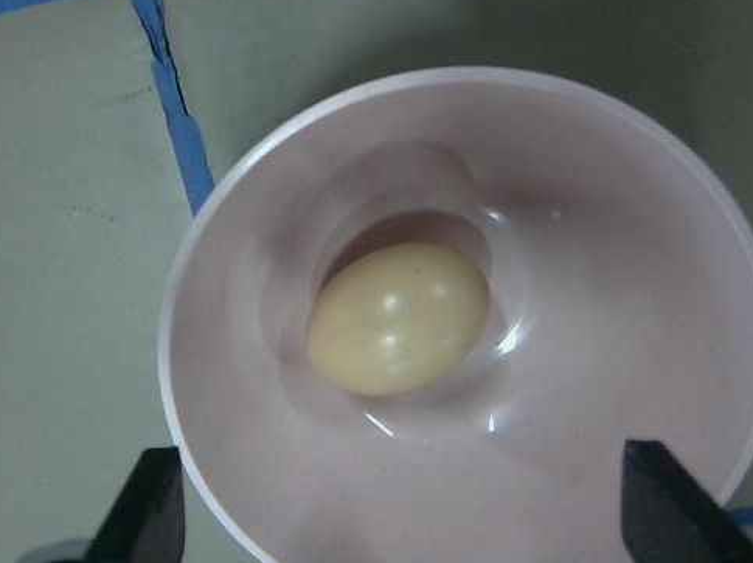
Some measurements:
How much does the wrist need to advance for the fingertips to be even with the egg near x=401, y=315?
49 mm.

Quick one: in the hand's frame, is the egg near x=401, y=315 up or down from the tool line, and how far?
Up 21 mm.

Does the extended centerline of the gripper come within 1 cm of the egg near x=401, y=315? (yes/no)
No.

